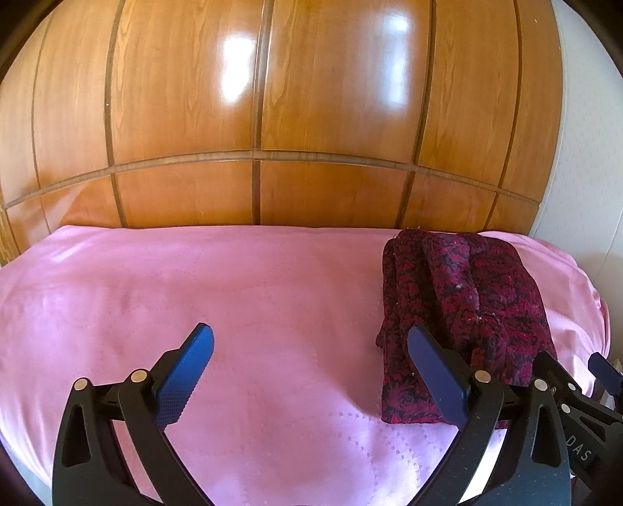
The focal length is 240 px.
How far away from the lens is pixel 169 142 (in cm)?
41.8

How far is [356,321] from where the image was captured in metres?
0.291

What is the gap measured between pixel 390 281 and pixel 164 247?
1.304 feet

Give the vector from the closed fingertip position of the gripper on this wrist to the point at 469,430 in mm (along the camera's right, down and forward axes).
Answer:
(43, 11, -89)

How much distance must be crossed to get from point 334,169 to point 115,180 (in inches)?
21.59

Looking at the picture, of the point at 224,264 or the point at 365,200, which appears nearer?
the point at 224,264

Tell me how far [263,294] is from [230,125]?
0.363m

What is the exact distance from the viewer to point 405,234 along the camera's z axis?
12.33 inches

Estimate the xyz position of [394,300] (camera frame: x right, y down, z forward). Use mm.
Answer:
(94, 44, 254)

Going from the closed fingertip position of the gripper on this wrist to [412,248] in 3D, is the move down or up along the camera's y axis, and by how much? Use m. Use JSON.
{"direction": "up", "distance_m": 0.050}

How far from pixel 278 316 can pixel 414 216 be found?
51.5cm

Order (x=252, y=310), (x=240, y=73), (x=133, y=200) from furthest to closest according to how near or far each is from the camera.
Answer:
1. (x=133, y=200)
2. (x=240, y=73)
3. (x=252, y=310)

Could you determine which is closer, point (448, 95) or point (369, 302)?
point (369, 302)

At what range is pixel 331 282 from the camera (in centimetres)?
35.7

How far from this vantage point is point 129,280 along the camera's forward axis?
31.2 cm

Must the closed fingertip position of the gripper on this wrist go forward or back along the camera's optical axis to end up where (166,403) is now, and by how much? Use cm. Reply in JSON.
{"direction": "back", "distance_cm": 6.9}

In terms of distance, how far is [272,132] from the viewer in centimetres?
45.6

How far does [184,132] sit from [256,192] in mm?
220

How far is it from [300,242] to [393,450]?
0.382 metres

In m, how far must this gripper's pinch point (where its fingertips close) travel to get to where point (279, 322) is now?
0.162

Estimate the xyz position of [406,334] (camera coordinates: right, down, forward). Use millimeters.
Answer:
(87, 66, 199)

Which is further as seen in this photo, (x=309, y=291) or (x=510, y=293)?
(x=309, y=291)

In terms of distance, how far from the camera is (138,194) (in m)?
0.464

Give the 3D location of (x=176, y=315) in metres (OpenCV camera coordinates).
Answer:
(-0.171, 0.070, 0.269)

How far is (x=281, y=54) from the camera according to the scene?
35.5cm

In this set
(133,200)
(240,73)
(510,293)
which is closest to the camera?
(510,293)

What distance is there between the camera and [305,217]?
22.92 inches
